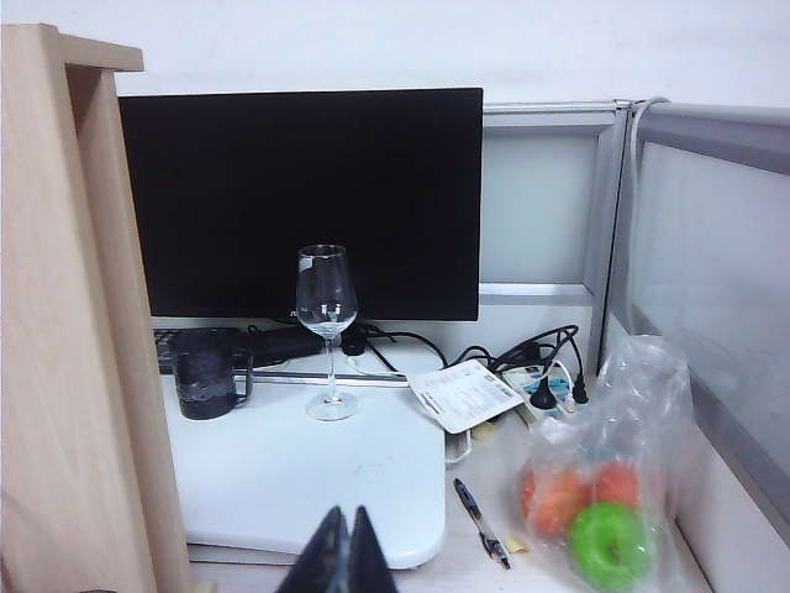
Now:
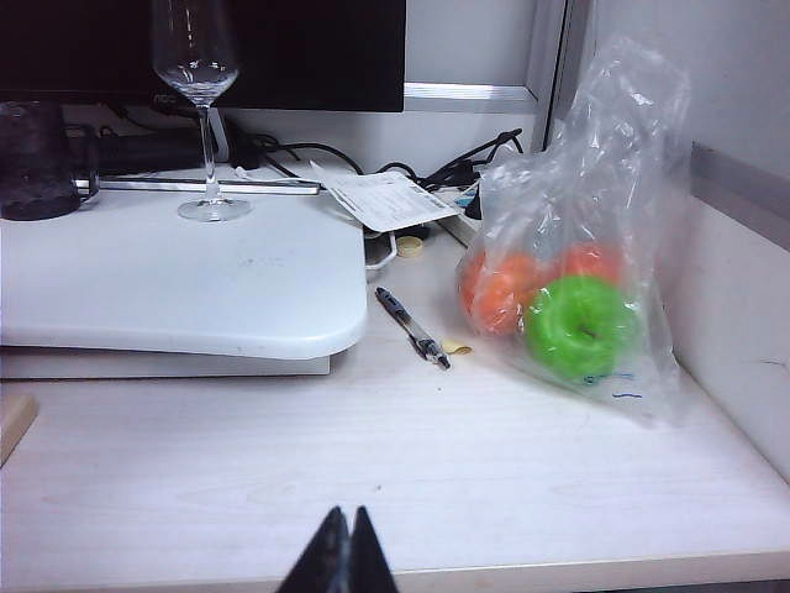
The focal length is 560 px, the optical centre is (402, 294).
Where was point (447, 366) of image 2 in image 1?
[508, 567]
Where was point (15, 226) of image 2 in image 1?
[195, 425]
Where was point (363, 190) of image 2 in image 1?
[445, 387]
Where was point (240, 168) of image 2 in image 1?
[350, 358]
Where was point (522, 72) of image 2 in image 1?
[580, 269]
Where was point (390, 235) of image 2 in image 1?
[467, 431]
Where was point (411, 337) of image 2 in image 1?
[481, 534]
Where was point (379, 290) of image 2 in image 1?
[457, 482]
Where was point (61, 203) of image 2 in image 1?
[224, 402]
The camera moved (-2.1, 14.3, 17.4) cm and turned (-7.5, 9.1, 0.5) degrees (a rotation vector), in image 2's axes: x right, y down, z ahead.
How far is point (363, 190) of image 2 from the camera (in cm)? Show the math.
Same point in image 1: (445, 387)
Lens distortion: small
Corrected for the turn = (445, 387) rotated by (7.5, -9.1, -0.5) degrees = (356, 313)
Shift in y = 313 - 190 = 123 px
Pixels from centre = 313 - 294 = 19 px
Depth = (focal length × move down - pixels from centre × move ahead) / shift = (560 × 14.3 - 19 × 17.4) / 123 = (8008 - 330.6) / 123 = 7677.4 / 123 = 62.4 cm
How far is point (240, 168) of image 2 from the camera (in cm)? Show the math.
Same point in image 1: (350, 358)
Lens distortion: small
Corrected for the turn = (350, 358) rotated by (7.5, -9.1, -0.5) degrees = (259, 286)
Shift in y = 286 - 168 = 118 px
Pixels from centre = 286 - 294 = -8 px
Depth = (focal length × move down - pixels from centre × move ahead) / shift = (560 × 14.3 - (-8) × 17.4) / 118 = (8008 - (-139.2)) / 118 = 8147.2 / 118 = 69.0 cm
